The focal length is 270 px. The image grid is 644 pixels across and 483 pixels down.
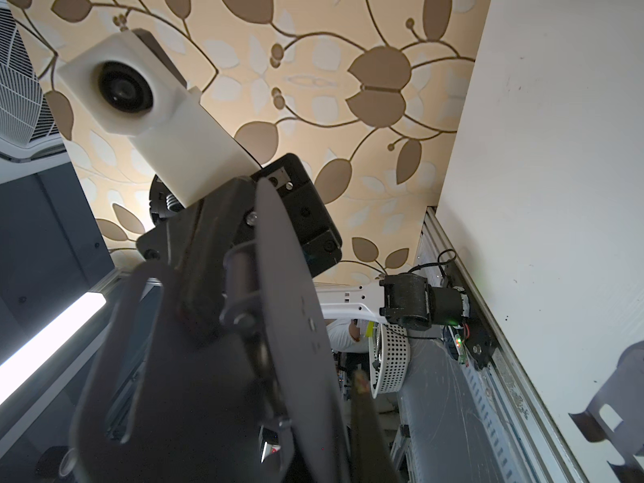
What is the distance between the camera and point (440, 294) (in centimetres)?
45.1

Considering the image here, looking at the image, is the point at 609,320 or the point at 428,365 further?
the point at 428,365

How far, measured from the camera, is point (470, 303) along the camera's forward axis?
1.426 feet

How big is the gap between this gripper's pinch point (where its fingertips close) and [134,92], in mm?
164

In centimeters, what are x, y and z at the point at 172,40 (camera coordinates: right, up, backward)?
(-31.3, 39.7, -59.1)

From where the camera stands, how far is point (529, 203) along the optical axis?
0.316m

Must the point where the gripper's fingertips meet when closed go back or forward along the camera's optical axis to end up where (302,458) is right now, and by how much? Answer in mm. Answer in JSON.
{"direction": "back", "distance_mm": 32}

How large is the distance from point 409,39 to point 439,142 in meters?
0.219

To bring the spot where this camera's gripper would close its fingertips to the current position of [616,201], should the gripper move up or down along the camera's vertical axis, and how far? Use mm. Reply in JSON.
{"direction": "up", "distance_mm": 80}

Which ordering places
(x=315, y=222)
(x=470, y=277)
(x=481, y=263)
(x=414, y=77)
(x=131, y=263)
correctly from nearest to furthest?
(x=315, y=222)
(x=481, y=263)
(x=470, y=277)
(x=414, y=77)
(x=131, y=263)

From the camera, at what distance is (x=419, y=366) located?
2.261 feet

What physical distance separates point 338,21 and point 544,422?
0.690 m

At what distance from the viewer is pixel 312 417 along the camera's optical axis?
0.068 metres

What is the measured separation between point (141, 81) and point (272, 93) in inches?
21.31

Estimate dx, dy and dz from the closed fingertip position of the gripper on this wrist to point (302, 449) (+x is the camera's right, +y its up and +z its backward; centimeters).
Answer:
(-1.3, 0.5, 3.3)

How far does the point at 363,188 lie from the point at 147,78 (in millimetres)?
618

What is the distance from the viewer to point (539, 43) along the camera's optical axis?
30.3cm

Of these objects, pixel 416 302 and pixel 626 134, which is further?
pixel 416 302

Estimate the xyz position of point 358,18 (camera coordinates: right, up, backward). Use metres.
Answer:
(0.075, 0.420, -0.536)

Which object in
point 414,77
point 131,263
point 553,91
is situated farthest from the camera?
point 131,263

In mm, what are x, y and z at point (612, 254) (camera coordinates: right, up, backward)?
(250, -10, -214)

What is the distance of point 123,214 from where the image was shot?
82.6cm

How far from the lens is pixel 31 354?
674 millimetres

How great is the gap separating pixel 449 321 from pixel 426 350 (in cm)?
24.0

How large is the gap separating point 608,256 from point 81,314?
1.060 m

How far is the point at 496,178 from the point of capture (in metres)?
0.388

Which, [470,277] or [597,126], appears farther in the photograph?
[470,277]
